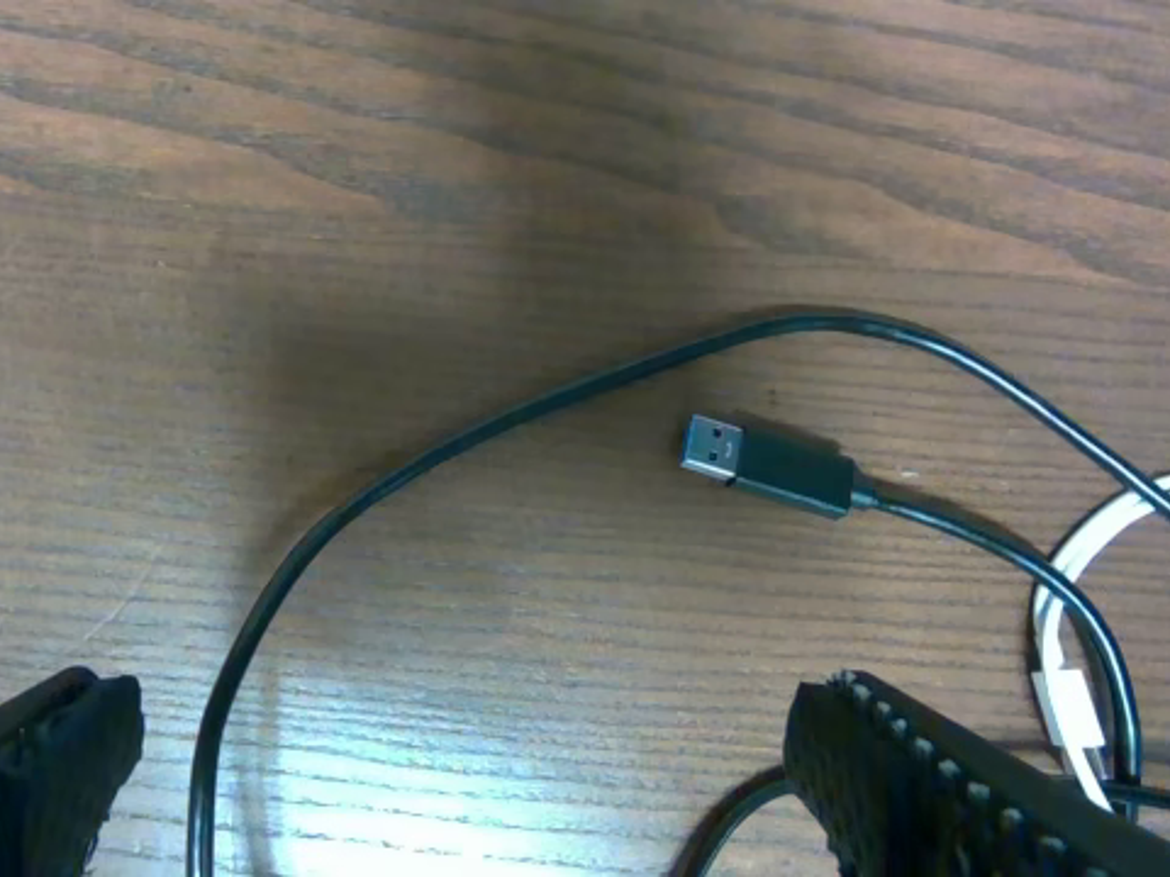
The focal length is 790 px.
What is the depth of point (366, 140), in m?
0.188
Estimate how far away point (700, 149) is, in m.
0.194
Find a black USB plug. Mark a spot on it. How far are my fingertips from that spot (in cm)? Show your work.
Where the fingertips would meet: at (460, 719), depth ≈ 9.5 cm
Black USB plug: at (759, 461), depth ≈ 18.3 cm
Forward = object depth - fingertip depth = 18.3 - 9.5 = 8.8 cm
Right of the fingertips ≈ 6.8 cm
Down from the fingertips ≈ -2.9 cm
Straight-line distance = √(forward² + right² + down²) = √(8.8² + 6.8² + (-2.9)²) = 11.5 cm
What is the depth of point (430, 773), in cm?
17.4
